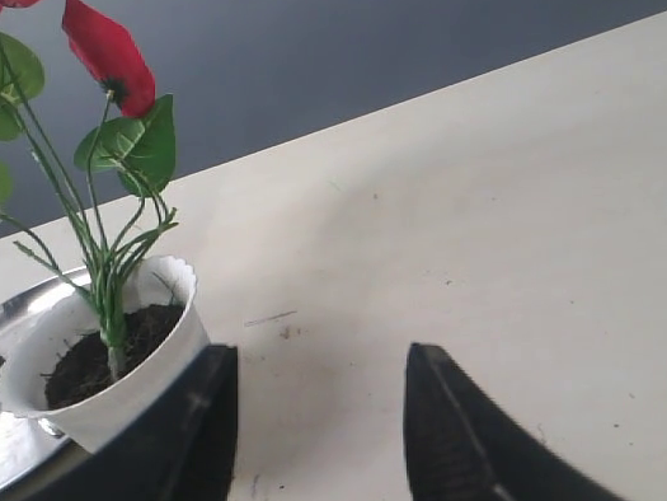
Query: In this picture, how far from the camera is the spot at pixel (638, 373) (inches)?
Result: 12.1
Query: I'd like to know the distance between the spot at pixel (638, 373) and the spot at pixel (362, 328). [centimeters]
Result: 16.2
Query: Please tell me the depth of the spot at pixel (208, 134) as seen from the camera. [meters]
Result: 1.009
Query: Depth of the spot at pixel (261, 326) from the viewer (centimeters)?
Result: 45.0
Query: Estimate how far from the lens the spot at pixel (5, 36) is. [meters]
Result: 0.429
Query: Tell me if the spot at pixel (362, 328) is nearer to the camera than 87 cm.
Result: yes
